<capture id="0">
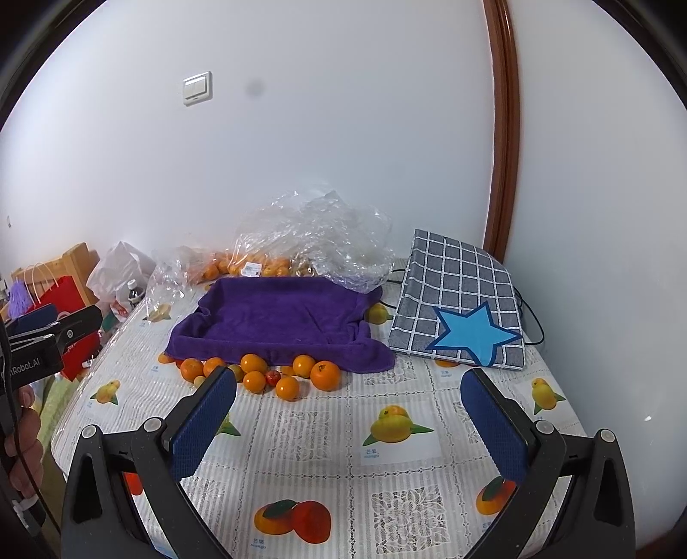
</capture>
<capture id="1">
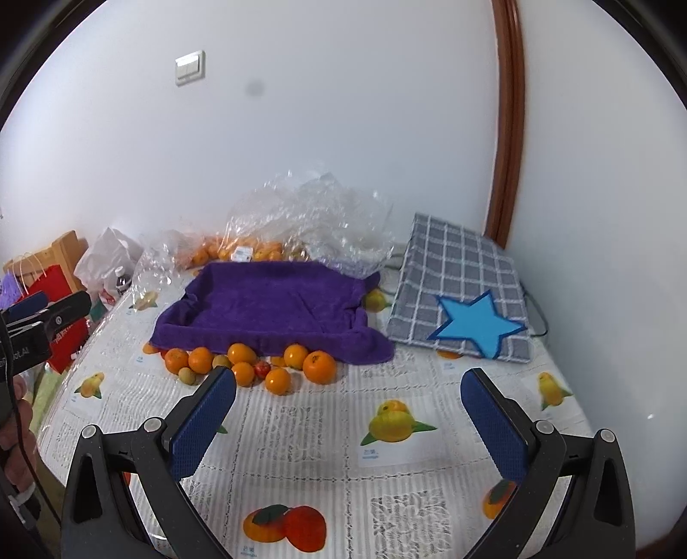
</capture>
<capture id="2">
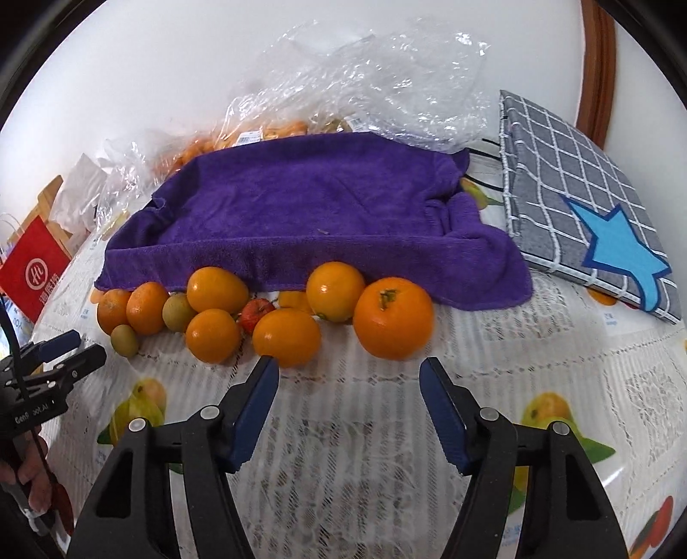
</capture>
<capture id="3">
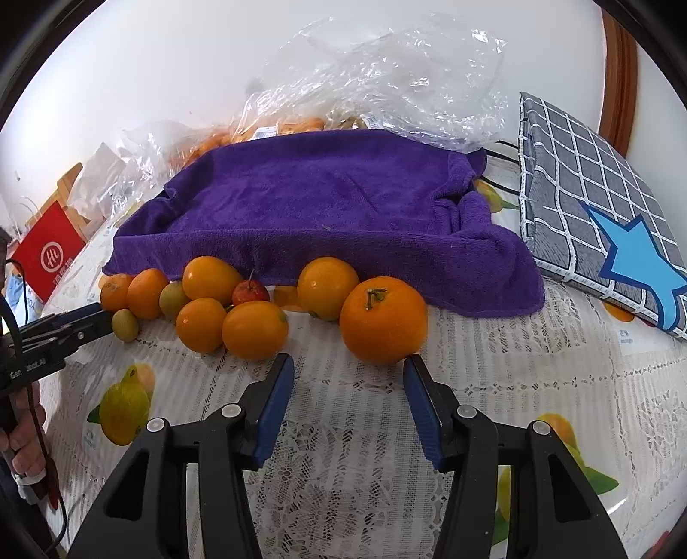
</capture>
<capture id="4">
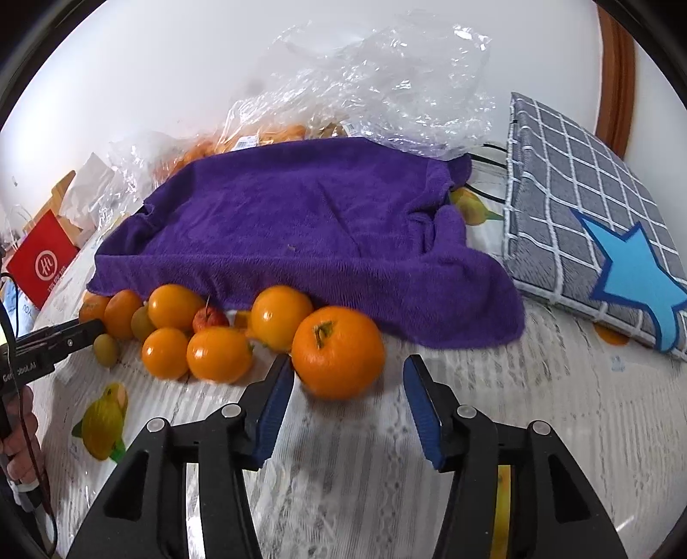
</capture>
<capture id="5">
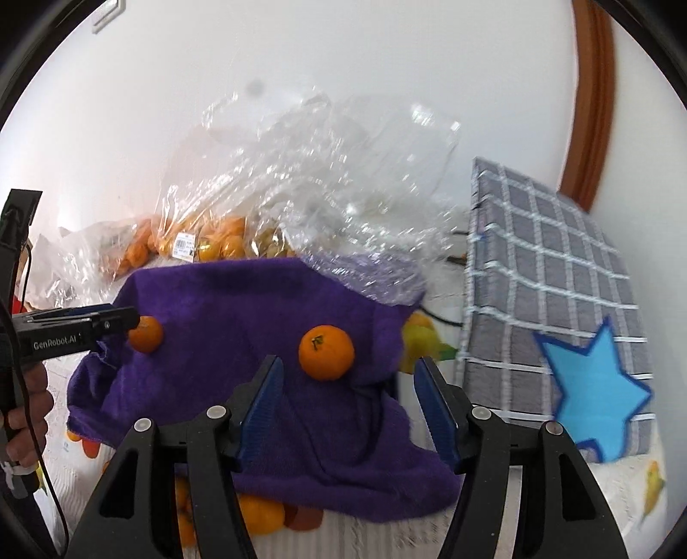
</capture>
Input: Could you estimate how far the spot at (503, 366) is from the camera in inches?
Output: 7.1 inches
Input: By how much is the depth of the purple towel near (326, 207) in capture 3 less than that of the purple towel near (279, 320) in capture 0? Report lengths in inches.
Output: 10.5 inches
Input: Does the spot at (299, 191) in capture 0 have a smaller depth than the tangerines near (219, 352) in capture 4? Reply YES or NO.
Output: NO
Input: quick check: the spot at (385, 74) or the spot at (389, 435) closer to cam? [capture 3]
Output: the spot at (389, 435)
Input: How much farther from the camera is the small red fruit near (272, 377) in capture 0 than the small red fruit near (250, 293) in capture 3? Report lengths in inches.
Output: 8.3 inches
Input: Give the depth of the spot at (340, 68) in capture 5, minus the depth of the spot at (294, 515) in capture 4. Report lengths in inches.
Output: 6.9 inches
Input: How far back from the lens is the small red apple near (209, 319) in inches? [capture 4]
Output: 5.5 inches
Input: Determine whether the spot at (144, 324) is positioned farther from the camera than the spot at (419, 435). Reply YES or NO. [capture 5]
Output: YES
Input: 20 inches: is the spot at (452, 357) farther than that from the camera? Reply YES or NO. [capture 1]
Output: NO
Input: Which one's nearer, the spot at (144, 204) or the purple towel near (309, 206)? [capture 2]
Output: the purple towel near (309, 206)
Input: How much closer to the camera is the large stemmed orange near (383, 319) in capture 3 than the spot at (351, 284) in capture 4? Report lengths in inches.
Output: 0.8 inches
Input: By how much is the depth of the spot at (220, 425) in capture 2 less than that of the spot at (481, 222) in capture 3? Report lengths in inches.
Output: 3.0 inches
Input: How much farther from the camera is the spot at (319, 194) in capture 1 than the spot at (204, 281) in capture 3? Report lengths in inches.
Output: 17.2 inches
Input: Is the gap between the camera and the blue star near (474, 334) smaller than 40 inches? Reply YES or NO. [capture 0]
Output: YES
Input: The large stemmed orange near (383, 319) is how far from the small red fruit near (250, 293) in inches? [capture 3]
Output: 3.2 inches
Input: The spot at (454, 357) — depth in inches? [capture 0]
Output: 14.9 inches
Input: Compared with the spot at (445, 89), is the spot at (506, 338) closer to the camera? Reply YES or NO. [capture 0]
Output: YES
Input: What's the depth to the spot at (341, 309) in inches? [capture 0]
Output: 20.2 inches
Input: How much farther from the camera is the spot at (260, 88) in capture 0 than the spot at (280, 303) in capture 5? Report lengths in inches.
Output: 8.8 inches
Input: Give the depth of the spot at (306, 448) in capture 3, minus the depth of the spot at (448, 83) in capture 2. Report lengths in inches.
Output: -4.5 inches
